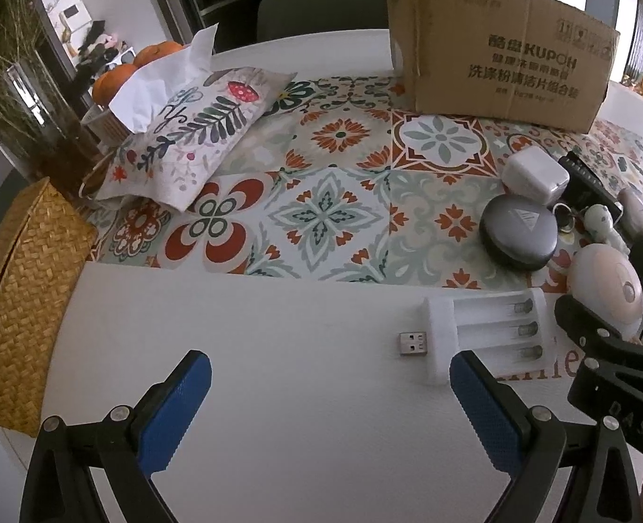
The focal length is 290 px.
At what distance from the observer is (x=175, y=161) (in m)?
0.201

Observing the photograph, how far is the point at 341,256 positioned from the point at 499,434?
0.456 feet

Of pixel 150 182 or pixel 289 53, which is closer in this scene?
pixel 150 182

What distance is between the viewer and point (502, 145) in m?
0.216

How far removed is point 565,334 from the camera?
127 millimetres

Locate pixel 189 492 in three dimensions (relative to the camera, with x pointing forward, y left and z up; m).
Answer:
(0.121, 0.083, -0.140)

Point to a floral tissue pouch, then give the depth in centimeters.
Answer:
(193, 134), 21.6 centimeters

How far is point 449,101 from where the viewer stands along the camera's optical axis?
0.757ft

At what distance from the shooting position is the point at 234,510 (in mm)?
114

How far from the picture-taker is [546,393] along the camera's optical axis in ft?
0.375

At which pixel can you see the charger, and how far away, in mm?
[488,332], 140 mm

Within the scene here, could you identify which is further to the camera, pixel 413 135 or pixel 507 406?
pixel 413 135

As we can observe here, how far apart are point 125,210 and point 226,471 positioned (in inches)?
10.93

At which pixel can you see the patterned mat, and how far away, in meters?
(334, 214), 0.203 meters

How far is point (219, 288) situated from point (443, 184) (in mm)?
180

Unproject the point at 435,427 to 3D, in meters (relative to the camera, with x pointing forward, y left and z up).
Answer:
(0.123, -0.058, -0.085)

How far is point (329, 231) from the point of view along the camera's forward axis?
0.196m

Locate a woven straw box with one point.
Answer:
(8, 308)

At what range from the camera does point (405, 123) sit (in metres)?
0.246

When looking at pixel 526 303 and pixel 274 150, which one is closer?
pixel 526 303

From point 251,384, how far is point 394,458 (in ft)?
0.293
